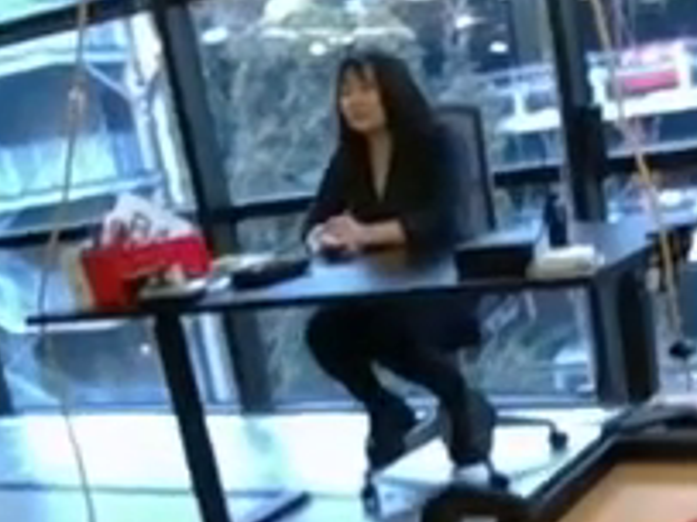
Check the photo: how much farther is point x=283, y=372 than point x=190, y=273? A rough figure will do. Answer in a sentence.
The gap is 3 ft.
I want to know how far point x=231, y=204 is from the camera. A rough figure will do. Tell me briefly.
Somewhere near 13 ft.
Need to know how much deeper point x=152, y=42 is than point x=420, y=437. A rough figure will do. Answer in a sentence.
Point x=152, y=42 sits 3 ft further back.
